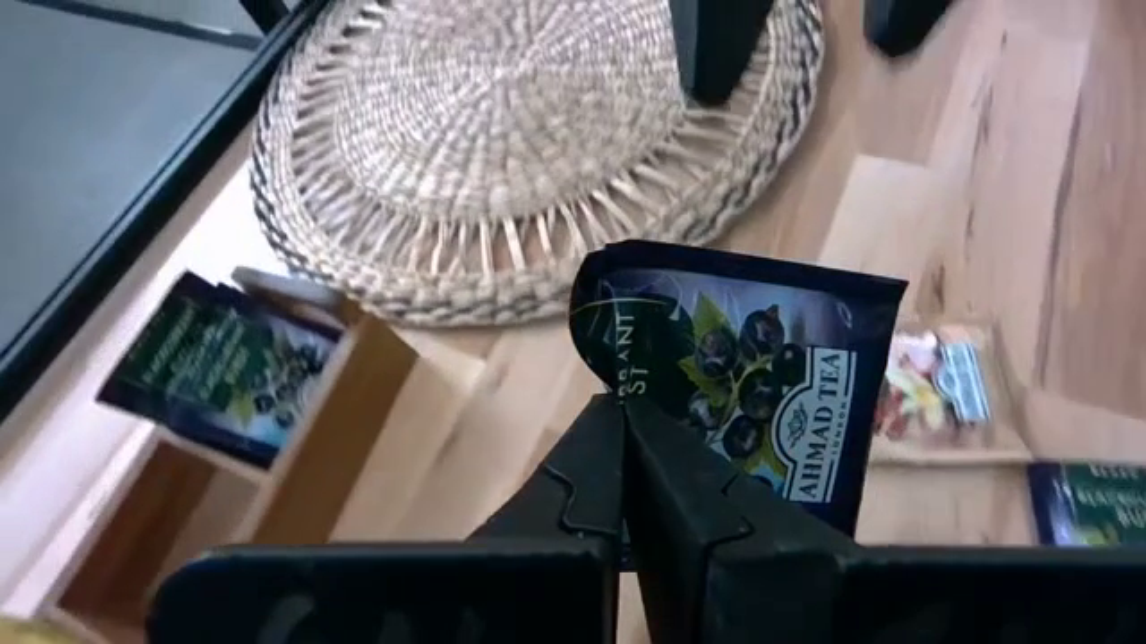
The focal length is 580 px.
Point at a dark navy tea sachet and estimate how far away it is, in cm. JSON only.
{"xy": [738, 337], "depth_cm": 11.2}
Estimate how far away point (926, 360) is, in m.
0.24
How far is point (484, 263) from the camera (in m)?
0.31
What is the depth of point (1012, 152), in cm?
27.5
